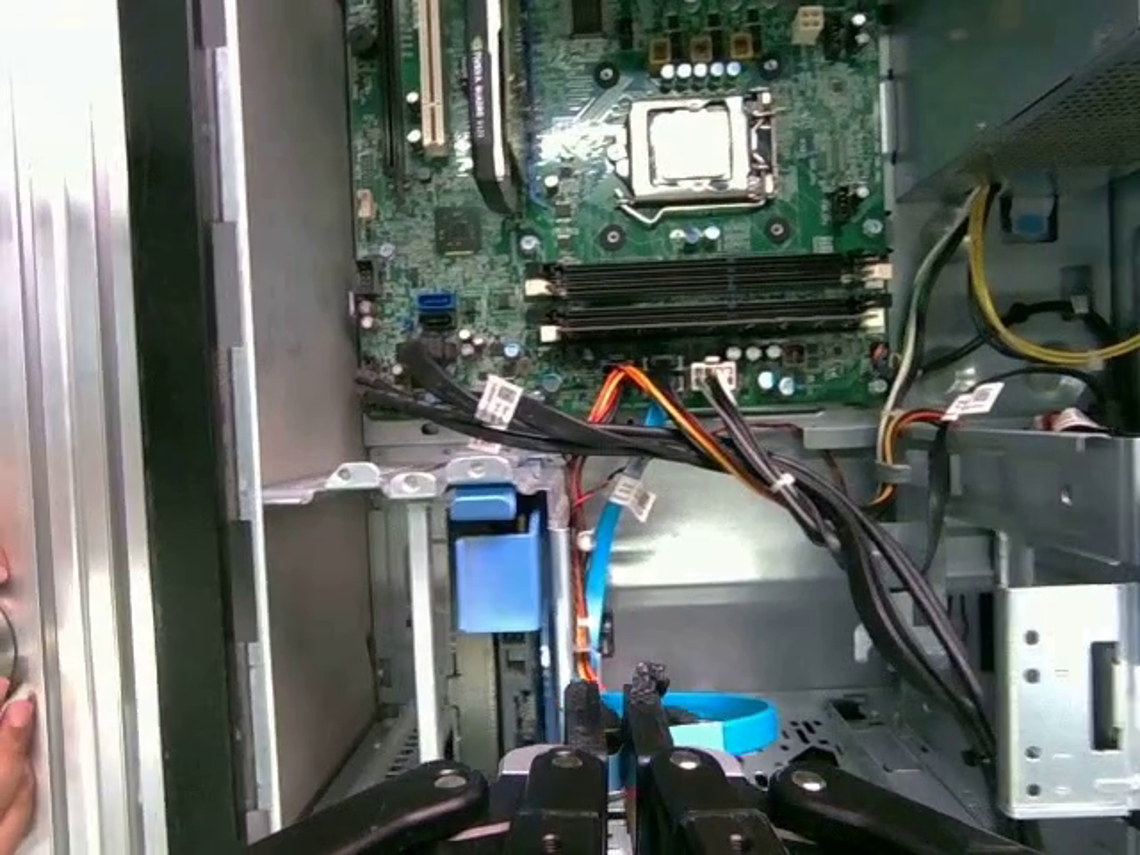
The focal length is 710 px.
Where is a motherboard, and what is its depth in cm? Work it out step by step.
Location: (599, 186)
Edges: (355, 207), (886, 207)
Apparent span = 886 − 355 = 531 px
Actual span ≈ 24.4 cm
Depth = focal length × actual span / apparent span = 710 × 24.4 / 531 = 32.6 cm
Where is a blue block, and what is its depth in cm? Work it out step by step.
Location: (496, 565)
Edges: (497, 535), (497, 631)
Apparent span = 631 − 535 = 96 px
Actual span ≈ 2.6 cm
Depth = focal length × actual span / apparent span = 710 × 2.6 / 96 = 19.2 cm
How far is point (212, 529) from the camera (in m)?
0.174
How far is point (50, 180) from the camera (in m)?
0.348
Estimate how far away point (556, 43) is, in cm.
32.4
